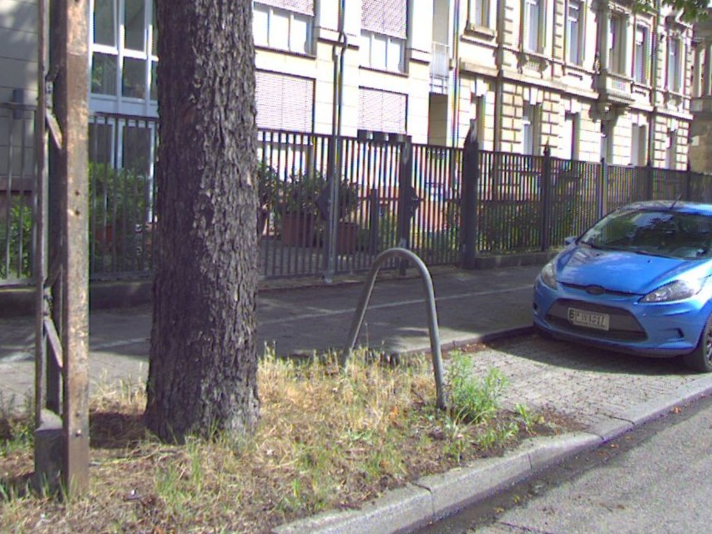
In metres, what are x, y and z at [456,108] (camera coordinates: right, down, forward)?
(2.83, -4.38, 24.03)

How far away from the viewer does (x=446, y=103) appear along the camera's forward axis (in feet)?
78.4

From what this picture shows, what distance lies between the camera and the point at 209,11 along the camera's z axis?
396 cm

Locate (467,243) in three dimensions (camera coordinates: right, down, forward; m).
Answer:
(1.79, -0.39, 14.06)

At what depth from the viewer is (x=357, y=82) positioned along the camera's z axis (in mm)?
20550

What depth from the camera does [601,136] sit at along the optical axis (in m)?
31.7

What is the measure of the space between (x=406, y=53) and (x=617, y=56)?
13565mm

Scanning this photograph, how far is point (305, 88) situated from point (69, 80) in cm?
1627

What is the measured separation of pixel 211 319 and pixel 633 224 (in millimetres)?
5167

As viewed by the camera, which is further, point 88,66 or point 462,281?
point 462,281

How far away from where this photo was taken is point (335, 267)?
12856 millimetres

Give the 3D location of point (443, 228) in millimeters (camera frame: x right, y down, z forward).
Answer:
(1748, -772, 17234)

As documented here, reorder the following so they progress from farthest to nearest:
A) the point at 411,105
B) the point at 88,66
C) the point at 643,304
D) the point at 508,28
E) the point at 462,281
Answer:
the point at 508,28, the point at 411,105, the point at 462,281, the point at 643,304, the point at 88,66

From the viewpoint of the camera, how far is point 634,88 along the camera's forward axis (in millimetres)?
33797

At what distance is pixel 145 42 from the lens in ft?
53.1

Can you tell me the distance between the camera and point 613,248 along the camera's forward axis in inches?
341

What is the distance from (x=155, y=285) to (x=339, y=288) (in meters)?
6.55

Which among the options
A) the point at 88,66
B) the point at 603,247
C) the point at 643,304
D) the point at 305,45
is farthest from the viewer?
the point at 305,45

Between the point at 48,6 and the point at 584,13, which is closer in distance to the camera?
the point at 48,6

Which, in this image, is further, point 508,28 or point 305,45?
point 508,28

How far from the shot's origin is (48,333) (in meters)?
6.88

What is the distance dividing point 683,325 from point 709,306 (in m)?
0.27

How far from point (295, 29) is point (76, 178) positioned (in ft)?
53.9
